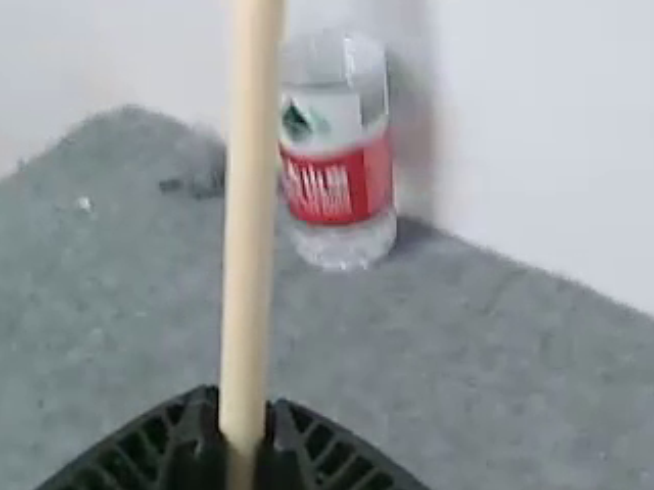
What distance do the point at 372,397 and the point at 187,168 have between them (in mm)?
282

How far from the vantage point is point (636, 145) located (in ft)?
1.58

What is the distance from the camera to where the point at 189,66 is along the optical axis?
2.355 ft

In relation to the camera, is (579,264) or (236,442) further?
(579,264)

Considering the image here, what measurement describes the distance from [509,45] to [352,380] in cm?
20.3

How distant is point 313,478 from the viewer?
0.361ft

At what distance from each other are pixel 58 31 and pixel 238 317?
2.525ft

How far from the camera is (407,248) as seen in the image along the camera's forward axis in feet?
1.95

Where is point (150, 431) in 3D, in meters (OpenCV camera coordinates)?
(-0.023, 0.024, 0.120)

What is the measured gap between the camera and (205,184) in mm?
690

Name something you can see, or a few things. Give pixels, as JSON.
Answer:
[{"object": "single wooden chopstick", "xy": [256, 54]}, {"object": "water bottle", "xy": [336, 137]}]

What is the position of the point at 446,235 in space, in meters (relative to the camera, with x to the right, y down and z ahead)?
(0.078, -0.006, 0.603)

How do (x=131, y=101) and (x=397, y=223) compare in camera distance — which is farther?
(x=131, y=101)

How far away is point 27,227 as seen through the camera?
0.68m

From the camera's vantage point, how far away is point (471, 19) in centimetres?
51.0

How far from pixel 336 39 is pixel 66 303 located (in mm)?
255

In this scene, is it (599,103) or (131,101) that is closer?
(599,103)

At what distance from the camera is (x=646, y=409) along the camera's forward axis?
474 millimetres
